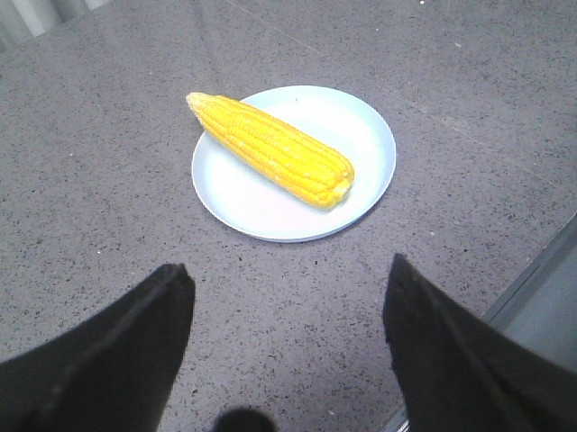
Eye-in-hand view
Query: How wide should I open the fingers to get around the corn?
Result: approximately 49 millimeters
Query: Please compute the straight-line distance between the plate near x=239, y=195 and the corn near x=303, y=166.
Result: approximately 71 millimeters
